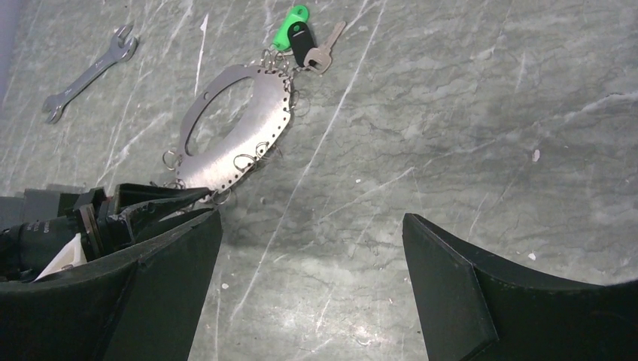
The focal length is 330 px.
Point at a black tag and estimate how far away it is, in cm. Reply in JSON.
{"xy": [299, 35], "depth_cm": 31.1}
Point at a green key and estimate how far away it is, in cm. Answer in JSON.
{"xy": [298, 15], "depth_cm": 31.9}
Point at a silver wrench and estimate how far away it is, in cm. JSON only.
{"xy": [120, 52], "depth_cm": 43.8}
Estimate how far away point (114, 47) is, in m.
0.44
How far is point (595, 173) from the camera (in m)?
0.20
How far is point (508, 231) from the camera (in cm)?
22.3
